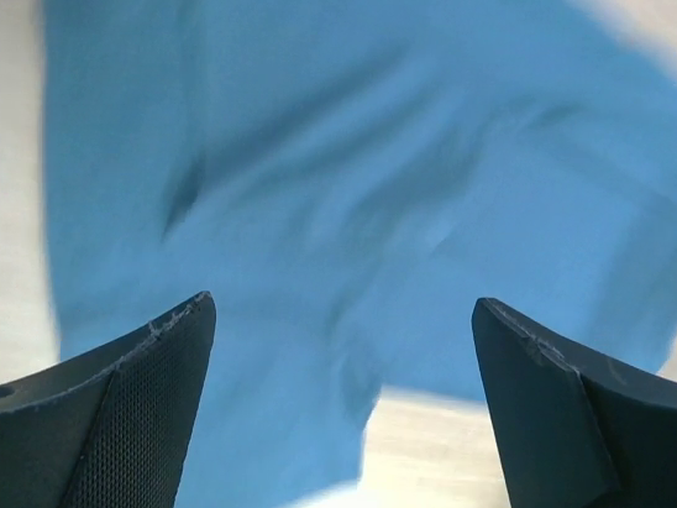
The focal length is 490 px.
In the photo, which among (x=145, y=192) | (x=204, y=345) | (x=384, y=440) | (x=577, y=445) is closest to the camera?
(x=577, y=445)

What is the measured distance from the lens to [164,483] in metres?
0.11

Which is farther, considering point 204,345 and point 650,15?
point 650,15

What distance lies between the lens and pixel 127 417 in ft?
0.30

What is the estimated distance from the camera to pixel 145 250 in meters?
0.28

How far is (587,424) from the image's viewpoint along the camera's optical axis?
0.254 ft

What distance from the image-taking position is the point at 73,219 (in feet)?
0.86

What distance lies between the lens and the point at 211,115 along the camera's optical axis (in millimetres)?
263

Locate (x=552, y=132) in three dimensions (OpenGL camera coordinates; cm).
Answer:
(16.8, 9.5, -36.9)

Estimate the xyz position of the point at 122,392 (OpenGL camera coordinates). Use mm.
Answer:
(-39, -25, -89)

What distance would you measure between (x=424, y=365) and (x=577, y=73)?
0.845 ft

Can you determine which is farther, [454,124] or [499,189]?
[499,189]

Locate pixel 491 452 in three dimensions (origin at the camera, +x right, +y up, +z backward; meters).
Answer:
(0.148, -0.192, -0.465)

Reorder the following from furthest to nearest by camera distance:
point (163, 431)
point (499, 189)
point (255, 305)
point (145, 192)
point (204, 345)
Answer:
point (499, 189), point (255, 305), point (145, 192), point (204, 345), point (163, 431)

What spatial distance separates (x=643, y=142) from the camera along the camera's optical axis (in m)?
0.41

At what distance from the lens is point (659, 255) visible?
1.564ft

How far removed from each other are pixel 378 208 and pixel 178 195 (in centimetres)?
12.9

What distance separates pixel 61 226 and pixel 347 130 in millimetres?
172

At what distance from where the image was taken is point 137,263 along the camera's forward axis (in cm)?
28.2

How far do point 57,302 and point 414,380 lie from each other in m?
0.26

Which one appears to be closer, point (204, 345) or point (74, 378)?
point (74, 378)

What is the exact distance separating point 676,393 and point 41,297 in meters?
0.29

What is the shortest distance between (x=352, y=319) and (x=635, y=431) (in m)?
0.29
